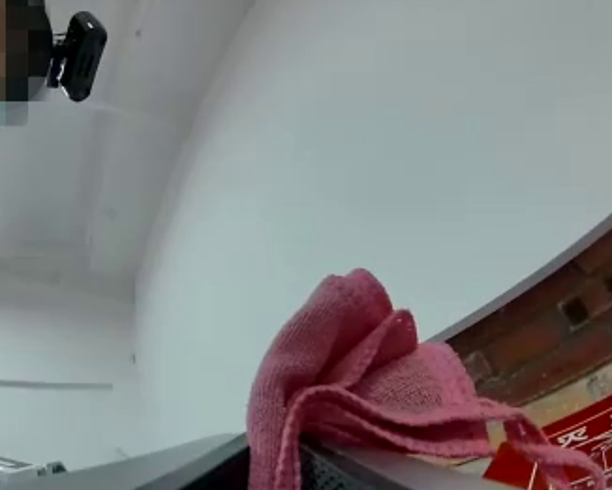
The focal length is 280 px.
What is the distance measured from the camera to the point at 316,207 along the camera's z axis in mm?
593

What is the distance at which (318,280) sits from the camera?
54.3cm

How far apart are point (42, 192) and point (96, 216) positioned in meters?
0.435

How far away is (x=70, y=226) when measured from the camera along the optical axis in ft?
5.869

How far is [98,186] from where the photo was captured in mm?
1673

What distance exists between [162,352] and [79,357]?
3.782 feet

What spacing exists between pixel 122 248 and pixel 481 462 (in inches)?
100.77

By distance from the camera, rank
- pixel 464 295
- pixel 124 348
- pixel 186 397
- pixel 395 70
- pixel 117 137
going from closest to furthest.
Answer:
pixel 464 295
pixel 395 70
pixel 186 397
pixel 117 137
pixel 124 348

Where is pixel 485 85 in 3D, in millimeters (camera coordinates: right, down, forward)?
(256, -235, 363)

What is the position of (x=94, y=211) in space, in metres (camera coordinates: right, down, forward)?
(-1.535, -0.304, 1.782)

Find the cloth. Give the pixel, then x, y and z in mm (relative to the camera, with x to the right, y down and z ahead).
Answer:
(342, 367), at (15, 48, 105)

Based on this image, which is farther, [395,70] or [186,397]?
[186,397]

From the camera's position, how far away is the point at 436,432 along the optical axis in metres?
0.094

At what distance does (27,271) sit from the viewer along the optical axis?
1.855 m

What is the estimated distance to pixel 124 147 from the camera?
1562 millimetres

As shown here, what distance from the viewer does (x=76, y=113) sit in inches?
51.68

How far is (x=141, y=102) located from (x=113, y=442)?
2315 millimetres

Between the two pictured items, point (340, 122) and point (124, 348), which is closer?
point (340, 122)
